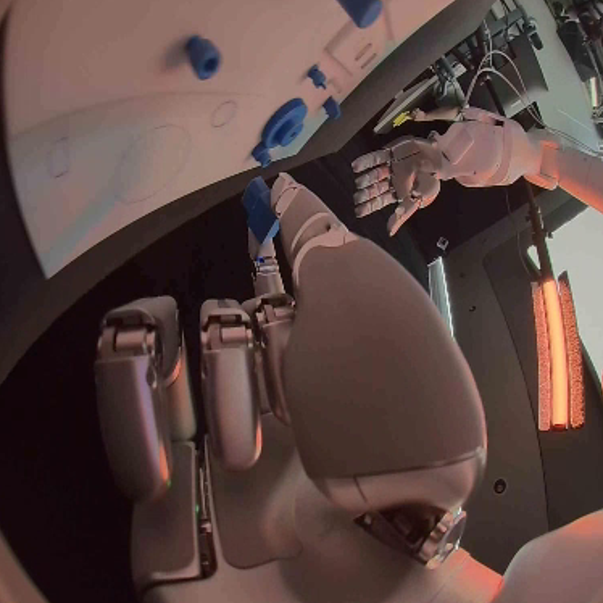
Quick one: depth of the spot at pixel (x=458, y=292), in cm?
The range from the camera to the spot at pixel (x=458, y=292) is 187.4 centimeters.
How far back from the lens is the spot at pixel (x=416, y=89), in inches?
Relative to the camera, the spot at pixel (x=416, y=89) sits at a depth of 41.3 inches.
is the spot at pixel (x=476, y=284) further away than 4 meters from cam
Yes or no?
no
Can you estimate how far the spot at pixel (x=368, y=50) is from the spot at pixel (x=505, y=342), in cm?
The distance separating the spot at pixel (x=505, y=342) and the spot at pixel (x=368, y=50) is roughly 184.0 centimeters.
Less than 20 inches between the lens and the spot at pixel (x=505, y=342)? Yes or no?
no
